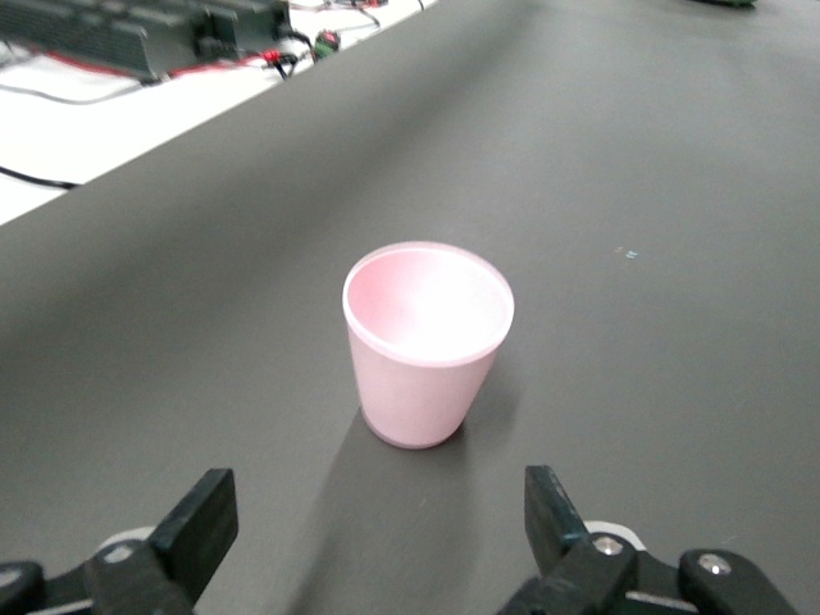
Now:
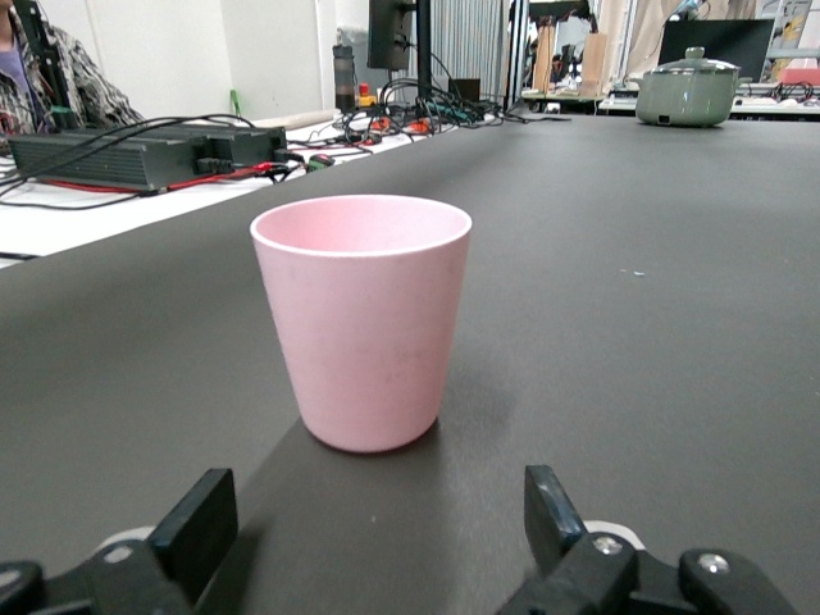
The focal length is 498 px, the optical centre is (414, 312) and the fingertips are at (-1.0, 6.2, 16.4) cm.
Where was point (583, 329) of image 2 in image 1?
[577, 323]
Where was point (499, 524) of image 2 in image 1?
[506, 517]
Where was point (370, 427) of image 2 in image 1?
[416, 423]
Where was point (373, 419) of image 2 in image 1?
[418, 416]
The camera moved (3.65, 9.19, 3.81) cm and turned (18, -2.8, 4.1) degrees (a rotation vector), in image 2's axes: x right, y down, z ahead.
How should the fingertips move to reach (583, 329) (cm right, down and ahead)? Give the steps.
In image 1: (577, 323)
Lens distortion: small
With the camera's turn undone = (577, 323) rotated by (-18, 2.8, -4.1) degrees = (621, 474)
Shift in y = 474 − 329 = 145 px
Pixels from centre = 474 − 312 = 162 px
Depth = (focal length × move down − pixels from centre × move ahead) / shift = (498 × 9.19 − 162 × 3.81) / 145 = (4576.62 − 617.22) / 145 = 3959.4 / 145 = 27.3 cm
Right of the camera = (x − centre x) × depth / focal length = (583 − 414) × 27.3 / 498 = 9.3 cm
Down from the camera = (y − centre y) × depth / focal length = (329 − 312) × 27.3 / 498 = 0.9 cm
From the fingertips = (right, down, depth) − fingertips = (9.3, 0.9, 27.3) − (-1.0, 6.2, 16.4) = (10.3, -5.3, 10.9) cm
Between the fingers? no
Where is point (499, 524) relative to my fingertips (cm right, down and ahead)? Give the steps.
In image 1: (506, 517)
Lens distortion: small
With the camera's turn undone = (506, 517) rotated by (-18, 2.8, -4.1) degrees = (578, 729)
Shift in y = 729 − 524 = 205 px
Pixels from centre = 729 − 312 = 417 px
Depth = (focal length × move down − pixels from centre × move ahead) / shift = (498 × 9.19 − 417 × 3.81) / 205 = (4576.62 − 1588.77) / 205 = 2987.85 / 205 = 14.6 cm
Right of the camera = (x − centre x) × depth / focal length = (499 − 414) × 14.6 / 498 = 2.5 cm
Down from the camera = (y − centre y) × depth / focal length = (524 − 312) × 14.6 / 498 = 6.2 cm
From the fingertips = (right, down, depth) − fingertips = (2.5, 6.2, 14.6) − (-1.0, 6.2, 16.4) = (3.5, 0.0, -1.8) cm
Between the fingers? maybe
